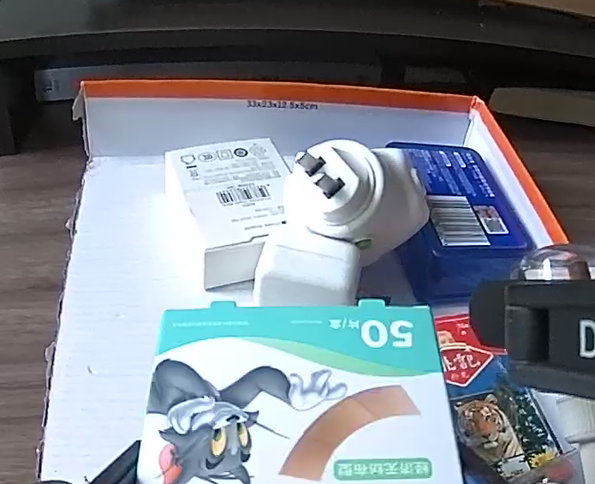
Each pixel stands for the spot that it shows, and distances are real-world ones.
As the crow flies, the spot at (288,359) to the spot at (586,367) is 7.1 cm.
Measured from the camera, the spot at (288,359) is 14.3 cm away.
Between the spot at (586,367) and the spot at (87,321), the one that lies farther from the camera is the spot at (87,321).
In camera coordinates, the spot at (178,260) has a depth of 30.7 cm.
